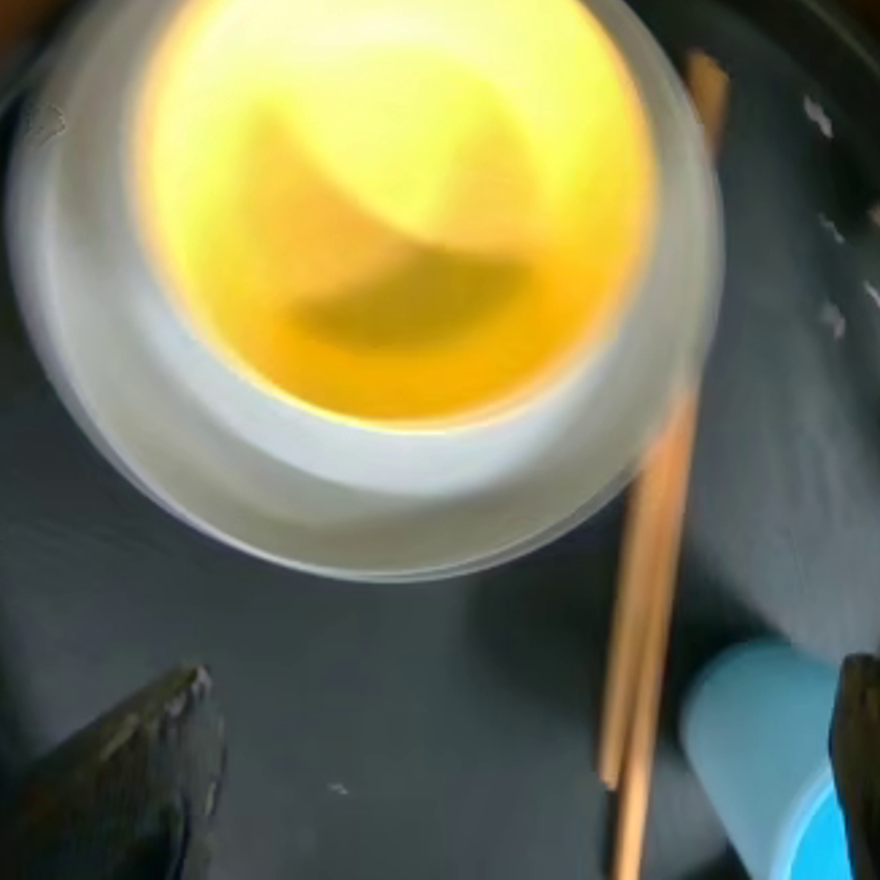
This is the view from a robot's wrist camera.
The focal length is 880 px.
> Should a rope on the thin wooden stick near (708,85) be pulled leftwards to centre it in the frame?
yes
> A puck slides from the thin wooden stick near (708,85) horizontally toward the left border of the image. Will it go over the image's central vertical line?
yes
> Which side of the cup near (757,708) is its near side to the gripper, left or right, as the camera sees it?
left
